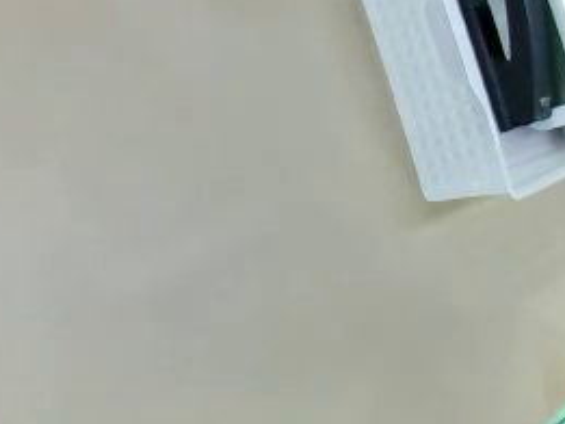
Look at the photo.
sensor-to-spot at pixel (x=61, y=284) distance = 0.35 m
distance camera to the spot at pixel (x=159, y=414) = 0.37 m
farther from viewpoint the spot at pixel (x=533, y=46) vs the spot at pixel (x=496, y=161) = The spot at pixel (x=533, y=46)
